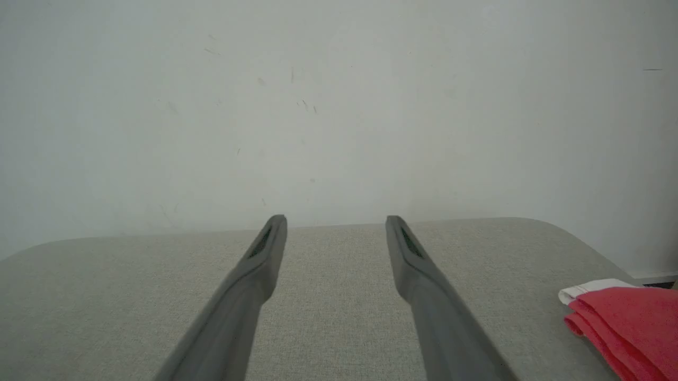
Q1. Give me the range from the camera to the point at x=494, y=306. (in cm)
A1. 26.8 cm

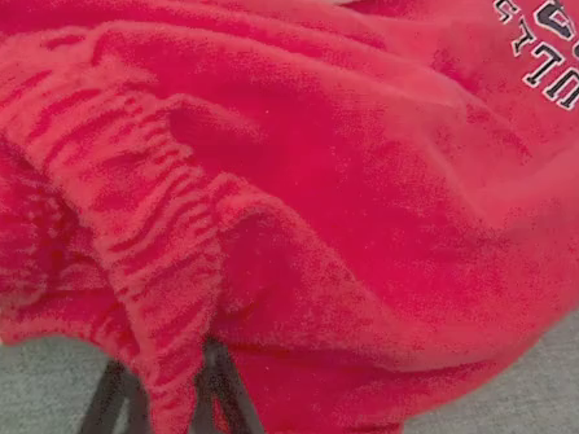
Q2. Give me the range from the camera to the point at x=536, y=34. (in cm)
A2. 25.6 cm

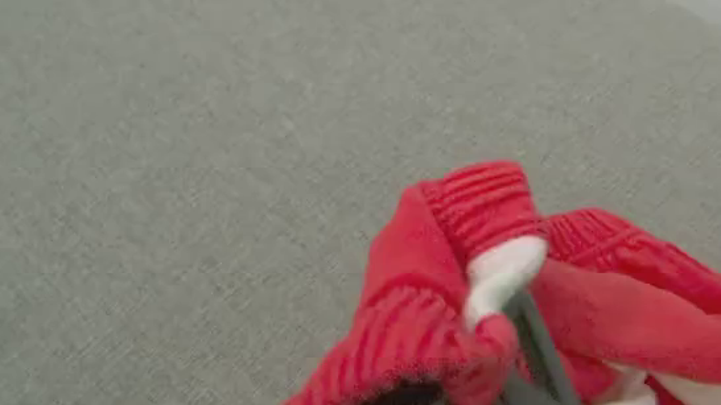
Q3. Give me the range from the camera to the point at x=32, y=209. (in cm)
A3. 29.0 cm

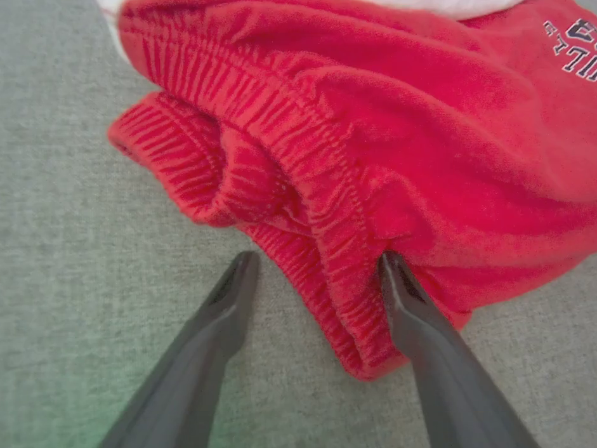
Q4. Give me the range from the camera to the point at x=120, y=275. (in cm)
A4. 9.4 cm

